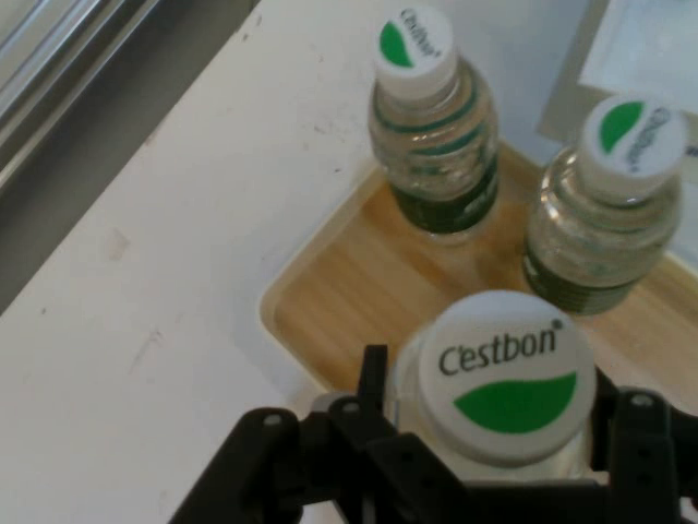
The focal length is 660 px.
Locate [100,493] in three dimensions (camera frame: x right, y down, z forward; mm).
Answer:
(-162, 152, 435)

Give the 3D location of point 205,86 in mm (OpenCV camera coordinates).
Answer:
(-109, -131, 499)

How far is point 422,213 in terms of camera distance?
0.35m

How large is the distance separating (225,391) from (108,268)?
13.1cm

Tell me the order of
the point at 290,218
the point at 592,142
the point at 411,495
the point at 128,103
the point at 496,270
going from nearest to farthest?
1. the point at 411,495
2. the point at 592,142
3. the point at 496,270
4. the point at 290,218
5. the point at 128,103

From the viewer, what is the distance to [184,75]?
511 mm

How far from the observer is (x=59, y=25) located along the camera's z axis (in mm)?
520

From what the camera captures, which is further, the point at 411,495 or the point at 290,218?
the point at 290,218

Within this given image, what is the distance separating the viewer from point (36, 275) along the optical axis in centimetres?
48.9

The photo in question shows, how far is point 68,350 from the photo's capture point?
0.47m

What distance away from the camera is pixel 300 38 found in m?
0.49

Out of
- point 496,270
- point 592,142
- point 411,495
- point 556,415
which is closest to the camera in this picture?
point 411,495

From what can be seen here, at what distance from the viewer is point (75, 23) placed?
51.8cm

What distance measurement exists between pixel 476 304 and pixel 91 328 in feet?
1.24

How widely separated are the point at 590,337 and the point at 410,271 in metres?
0.11

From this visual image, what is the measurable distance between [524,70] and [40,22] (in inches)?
14.69

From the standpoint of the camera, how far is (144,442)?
436 millimetres

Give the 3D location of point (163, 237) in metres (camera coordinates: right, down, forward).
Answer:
(-0.134, -0.017, 0.473)

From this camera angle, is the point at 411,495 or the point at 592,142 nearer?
the point at 411,495

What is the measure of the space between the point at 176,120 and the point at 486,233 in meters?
0.25

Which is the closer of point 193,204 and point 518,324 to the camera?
point 518,324

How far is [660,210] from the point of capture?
240 mm

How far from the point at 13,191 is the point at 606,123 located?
459 millimetres
